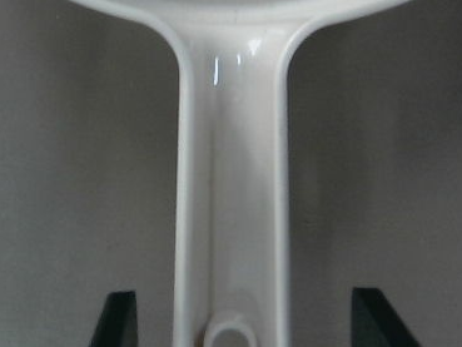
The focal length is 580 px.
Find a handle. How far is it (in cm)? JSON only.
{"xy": [231, 266], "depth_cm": 16.8}
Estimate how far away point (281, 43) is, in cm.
17.5
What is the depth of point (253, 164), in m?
0.169
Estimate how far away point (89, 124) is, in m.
0.235
